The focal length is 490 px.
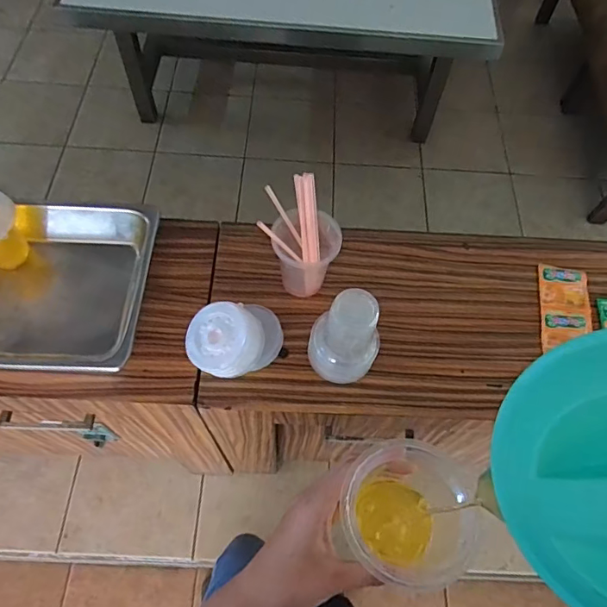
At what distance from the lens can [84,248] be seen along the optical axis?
719 mm

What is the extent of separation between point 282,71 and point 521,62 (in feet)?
3.01

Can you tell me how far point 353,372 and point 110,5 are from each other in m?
1.28

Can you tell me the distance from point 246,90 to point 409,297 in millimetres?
1285

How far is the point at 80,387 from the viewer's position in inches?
24.40

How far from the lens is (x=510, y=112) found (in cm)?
169.9

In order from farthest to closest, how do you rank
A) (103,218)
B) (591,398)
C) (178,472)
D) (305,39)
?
(305,39), (178,472), (103,218), (591,398)

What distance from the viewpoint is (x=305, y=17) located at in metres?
1.70

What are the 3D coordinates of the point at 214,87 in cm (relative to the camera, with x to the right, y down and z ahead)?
(-31.1, -75.2, 169.1)

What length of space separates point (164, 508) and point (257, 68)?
4.850 ft

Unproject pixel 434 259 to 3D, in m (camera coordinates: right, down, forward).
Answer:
(0.200, -0.066, 0.739)

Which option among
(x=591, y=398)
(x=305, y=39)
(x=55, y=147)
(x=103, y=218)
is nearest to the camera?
(x=591, y=398)

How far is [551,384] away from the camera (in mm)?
195

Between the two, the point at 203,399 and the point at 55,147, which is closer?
the point at 203,399

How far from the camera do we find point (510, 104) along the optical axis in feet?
5.62

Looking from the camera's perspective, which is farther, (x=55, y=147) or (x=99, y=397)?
(x=55, y=147)

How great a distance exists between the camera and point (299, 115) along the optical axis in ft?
5.45

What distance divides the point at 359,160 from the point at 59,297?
1.11 m

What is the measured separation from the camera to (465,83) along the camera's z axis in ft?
6.02

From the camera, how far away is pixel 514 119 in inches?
66.40

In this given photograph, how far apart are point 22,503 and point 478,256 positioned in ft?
3.55

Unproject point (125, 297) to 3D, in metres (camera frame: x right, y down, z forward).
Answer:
(-0.252, -0.009, 0.688)

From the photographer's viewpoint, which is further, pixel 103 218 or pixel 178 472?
pixel 178 472
